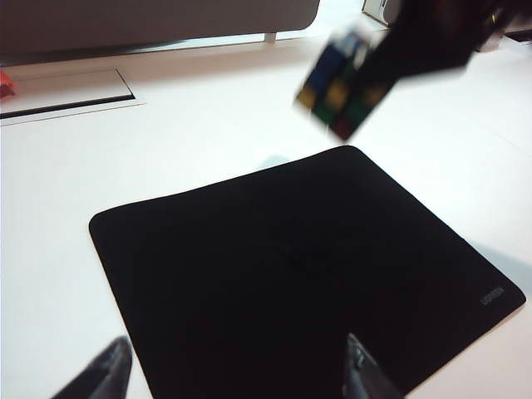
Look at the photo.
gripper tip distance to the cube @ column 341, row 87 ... 24.0 cm
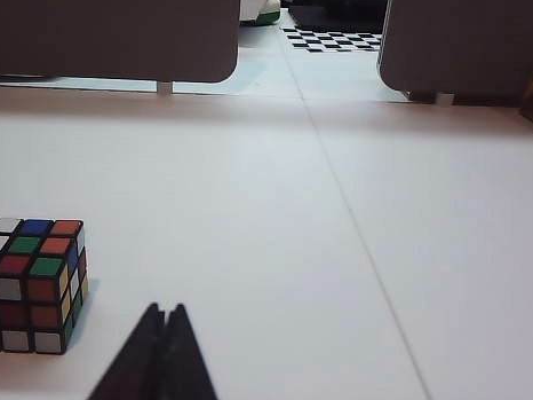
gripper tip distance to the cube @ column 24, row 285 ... 22.9 cm
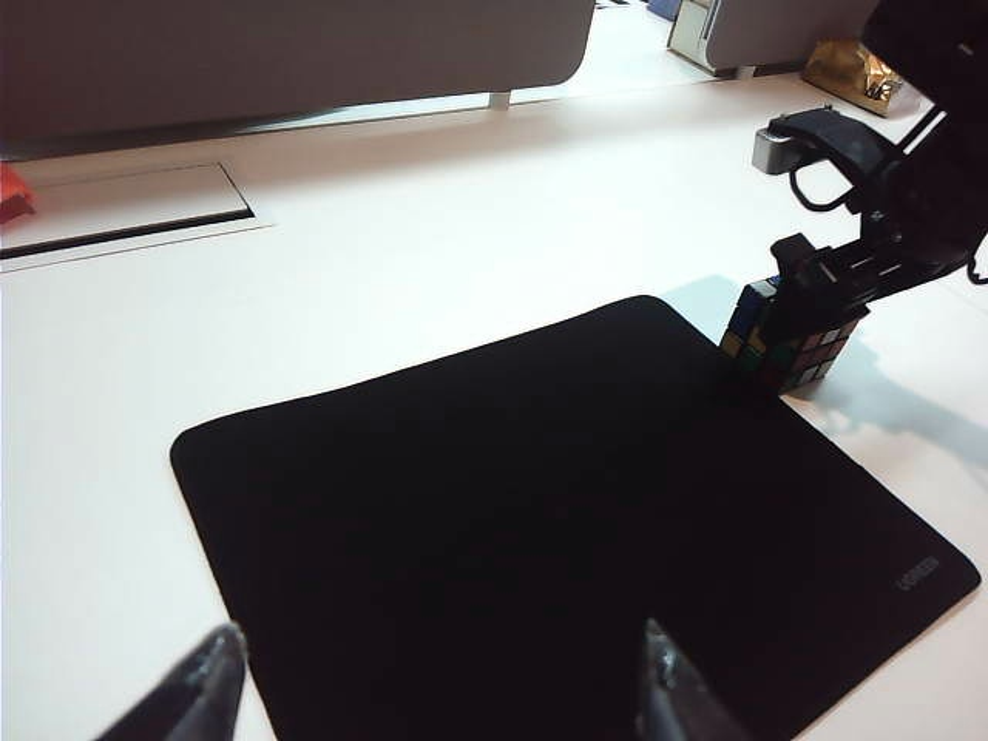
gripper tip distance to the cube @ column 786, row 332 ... 41.9 cm
